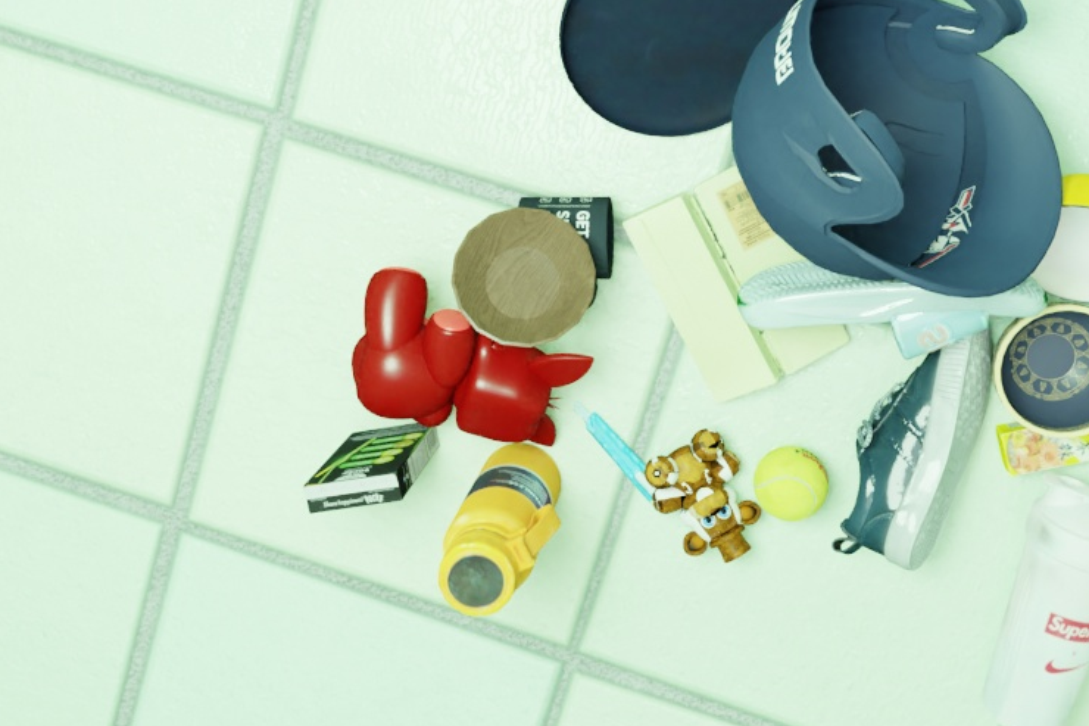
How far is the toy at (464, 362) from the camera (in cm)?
117.0
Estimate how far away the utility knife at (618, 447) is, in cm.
122.1
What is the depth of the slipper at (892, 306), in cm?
111.0
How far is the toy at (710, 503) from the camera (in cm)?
119.4
